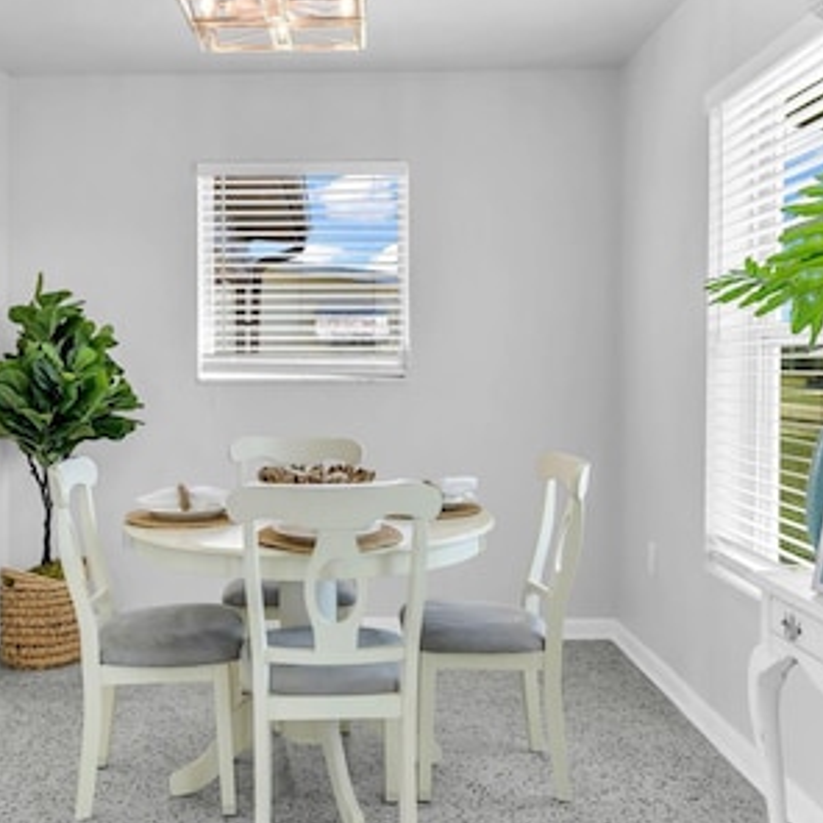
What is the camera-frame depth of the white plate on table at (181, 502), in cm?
314.6
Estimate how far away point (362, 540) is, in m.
2.701
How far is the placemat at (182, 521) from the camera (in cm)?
302.9
